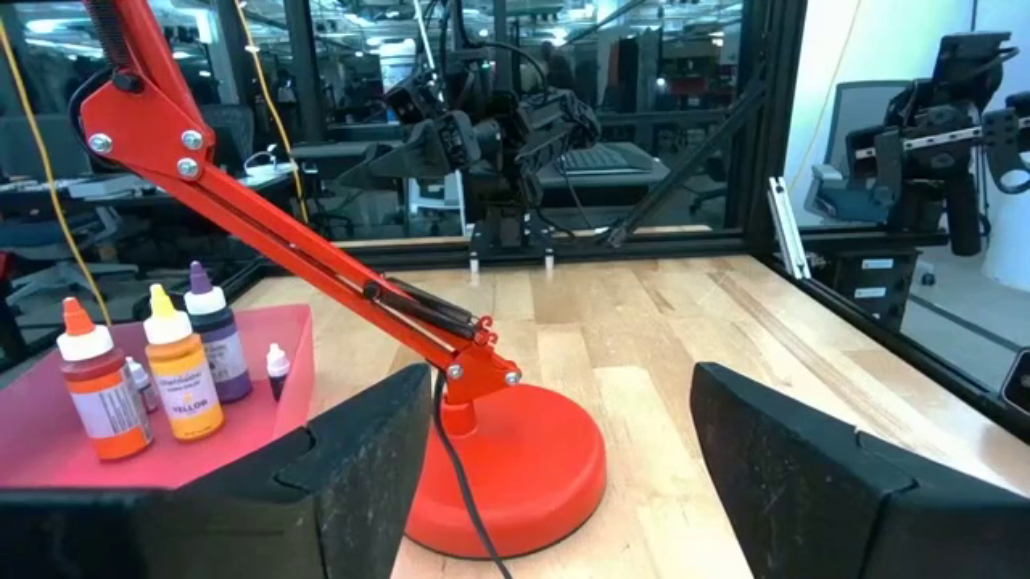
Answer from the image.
[request] With col = 1 - int(2 * x / width), which index would the orange yellow-tipped bottle near <184, 380> get, column 0 or column 1?
[reply] column 1
[request] In a selfie-style mirrored version of this photo, is the orange yellow-tipped bottle near <184, 380> on the right side?
[reply] yes
